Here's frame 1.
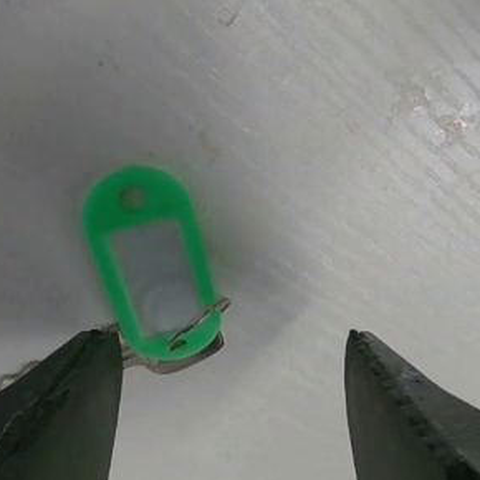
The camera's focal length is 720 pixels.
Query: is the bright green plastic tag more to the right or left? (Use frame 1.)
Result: Left
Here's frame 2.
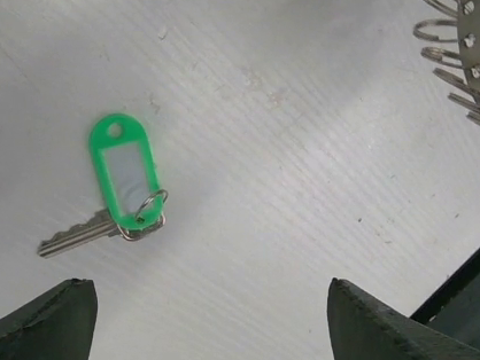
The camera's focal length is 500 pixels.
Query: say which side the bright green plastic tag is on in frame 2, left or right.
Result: Left
